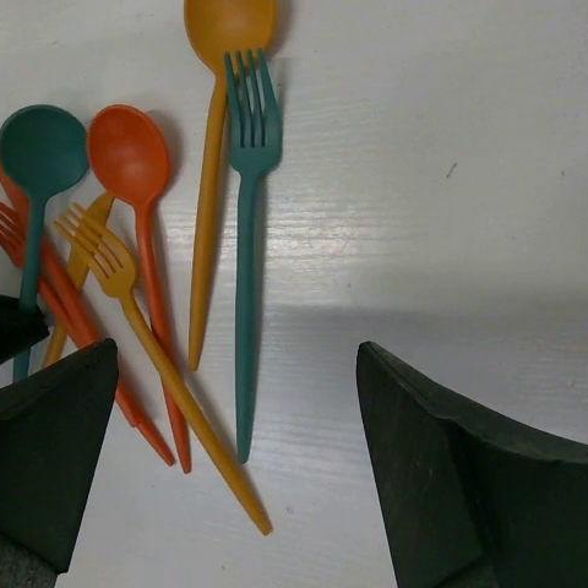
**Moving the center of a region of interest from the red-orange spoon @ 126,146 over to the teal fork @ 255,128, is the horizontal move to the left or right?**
right

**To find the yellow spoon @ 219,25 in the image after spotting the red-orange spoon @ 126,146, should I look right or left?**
right

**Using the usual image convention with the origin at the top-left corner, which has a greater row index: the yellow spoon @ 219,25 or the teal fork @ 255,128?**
the teal fork

